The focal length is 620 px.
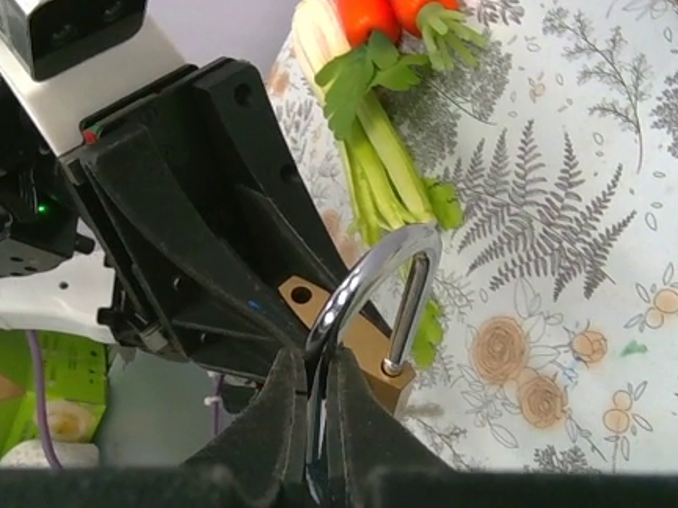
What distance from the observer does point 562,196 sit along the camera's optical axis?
0.347 metres

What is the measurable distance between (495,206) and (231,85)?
220 mm

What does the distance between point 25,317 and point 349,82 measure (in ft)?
0.987

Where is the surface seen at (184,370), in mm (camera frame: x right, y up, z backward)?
(-179, -135, -705)

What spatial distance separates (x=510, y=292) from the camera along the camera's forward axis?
1.179 feet

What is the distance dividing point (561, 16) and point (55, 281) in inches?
15.53

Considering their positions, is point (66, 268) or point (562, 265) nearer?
point (562, 265)

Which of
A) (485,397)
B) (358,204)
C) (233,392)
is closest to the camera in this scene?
(485,397)

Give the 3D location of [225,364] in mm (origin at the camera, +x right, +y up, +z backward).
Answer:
(-45, -44, -242)

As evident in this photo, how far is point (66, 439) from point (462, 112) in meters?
0.757

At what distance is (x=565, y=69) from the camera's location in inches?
14.45

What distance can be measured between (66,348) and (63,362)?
1.10 inches

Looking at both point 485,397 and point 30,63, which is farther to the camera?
point 485,397

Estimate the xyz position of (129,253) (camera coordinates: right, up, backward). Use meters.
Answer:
(-0.073, 0.000, -0.214)

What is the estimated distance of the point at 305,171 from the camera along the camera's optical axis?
584 mm

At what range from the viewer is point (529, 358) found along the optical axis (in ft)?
1.111

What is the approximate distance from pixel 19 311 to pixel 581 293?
0.388 metres

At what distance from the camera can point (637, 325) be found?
0.295m

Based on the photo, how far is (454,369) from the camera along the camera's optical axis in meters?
0.379

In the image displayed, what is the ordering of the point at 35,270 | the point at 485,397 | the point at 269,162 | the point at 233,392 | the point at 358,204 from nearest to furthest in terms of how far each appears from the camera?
1. the point at 269,162
2. the point at 35,270
3. the point at 485,397
4. the point at 358,204
5. the point at 233,392

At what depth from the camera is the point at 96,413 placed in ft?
2.902

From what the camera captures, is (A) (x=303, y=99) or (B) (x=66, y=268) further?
(A) (x=303, y=99)

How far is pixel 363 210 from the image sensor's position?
44.9 centimetres
